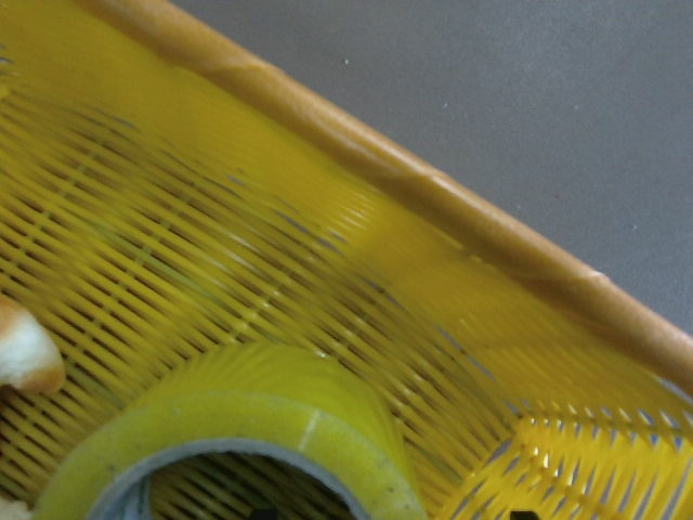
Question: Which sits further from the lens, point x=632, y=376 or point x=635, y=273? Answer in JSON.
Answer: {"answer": "point x=635, y=273"}

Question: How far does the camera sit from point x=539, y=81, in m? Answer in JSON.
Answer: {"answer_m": 0.177}

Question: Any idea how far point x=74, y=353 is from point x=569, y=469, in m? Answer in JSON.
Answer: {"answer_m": 0.166}

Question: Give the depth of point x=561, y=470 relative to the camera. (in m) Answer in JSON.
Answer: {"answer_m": 0.153}

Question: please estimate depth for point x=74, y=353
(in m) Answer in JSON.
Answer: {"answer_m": 0.173}

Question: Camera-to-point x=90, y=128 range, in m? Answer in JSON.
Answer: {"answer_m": 0.171}

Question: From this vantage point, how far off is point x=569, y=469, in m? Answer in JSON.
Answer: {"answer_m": 0.151}

